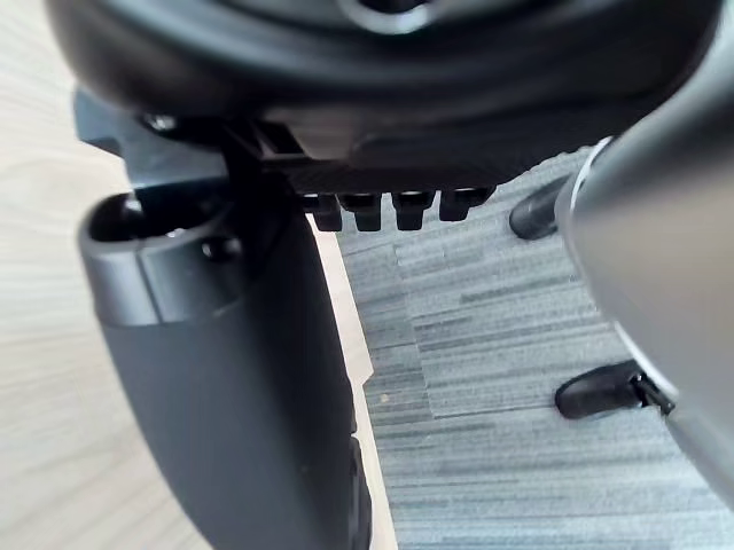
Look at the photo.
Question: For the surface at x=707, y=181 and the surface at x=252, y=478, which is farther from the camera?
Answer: surface at x=707, y=181

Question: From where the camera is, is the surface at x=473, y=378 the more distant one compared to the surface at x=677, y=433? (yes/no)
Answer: Yes

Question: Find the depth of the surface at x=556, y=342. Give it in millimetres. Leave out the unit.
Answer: 547

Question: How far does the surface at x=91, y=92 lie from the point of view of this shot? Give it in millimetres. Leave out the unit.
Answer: 44

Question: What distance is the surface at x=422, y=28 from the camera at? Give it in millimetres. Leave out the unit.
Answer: 39

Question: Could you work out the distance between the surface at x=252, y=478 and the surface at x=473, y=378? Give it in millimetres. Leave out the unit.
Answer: 571

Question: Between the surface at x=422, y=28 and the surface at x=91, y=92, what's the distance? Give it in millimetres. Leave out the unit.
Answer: 42

